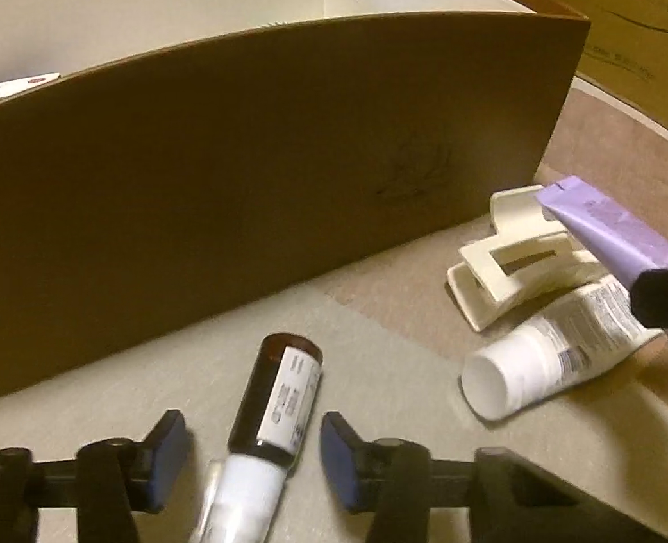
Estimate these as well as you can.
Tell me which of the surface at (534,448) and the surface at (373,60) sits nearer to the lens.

Looks like the surface at (373,60).

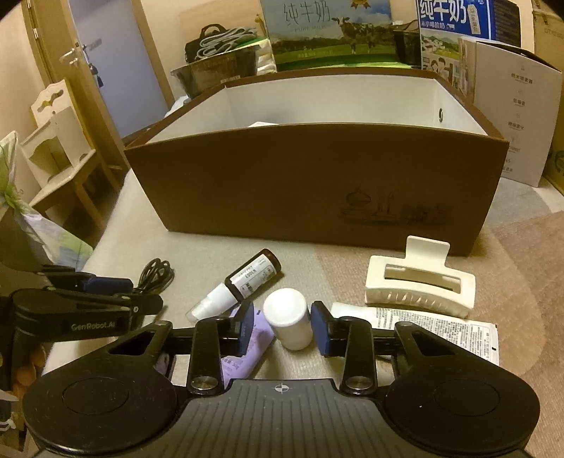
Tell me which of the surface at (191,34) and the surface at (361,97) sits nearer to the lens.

Looks like the surface at (361,97).

